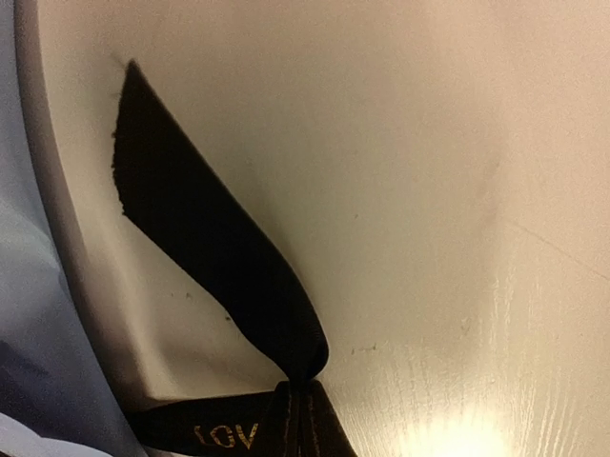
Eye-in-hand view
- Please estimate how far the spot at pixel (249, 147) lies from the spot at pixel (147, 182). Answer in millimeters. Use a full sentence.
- distance from the spot at pixel (249, 147) to the spot at pixel (147, 182) is roughly 31mm
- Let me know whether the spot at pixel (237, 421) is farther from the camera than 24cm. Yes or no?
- No.
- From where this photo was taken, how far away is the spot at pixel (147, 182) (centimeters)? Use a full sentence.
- The spot at pixel (147, 182) is at a depth of 8.1cm.
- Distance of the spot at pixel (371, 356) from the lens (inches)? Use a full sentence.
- The spot at pixel (371, 356) sits 3.4in from the camera.
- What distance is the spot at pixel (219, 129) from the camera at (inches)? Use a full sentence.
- From where the picture was taken, the spot at pixel (219, 129) is about 2.9in away.
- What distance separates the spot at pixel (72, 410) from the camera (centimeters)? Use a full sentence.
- Relative to the camera, the spot at pixel (72, 410) sits at a depth of 8.0cm.
